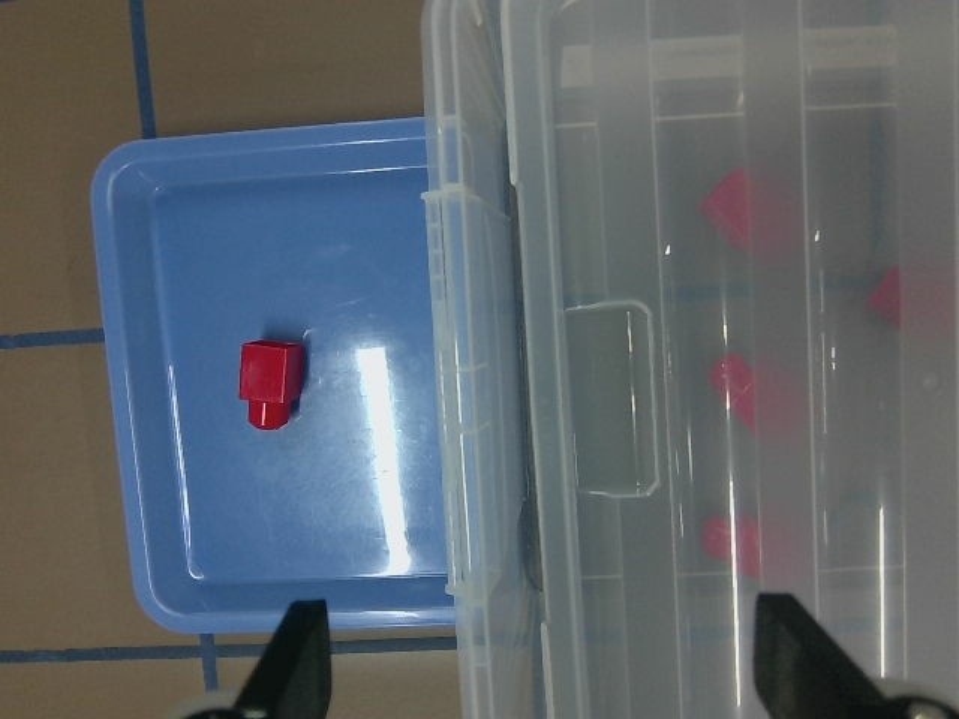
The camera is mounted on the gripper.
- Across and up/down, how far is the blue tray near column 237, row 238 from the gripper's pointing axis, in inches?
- left 7.2 inches, up 4.3 inches
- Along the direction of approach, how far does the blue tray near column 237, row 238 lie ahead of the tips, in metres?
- roughly 0.331 metres
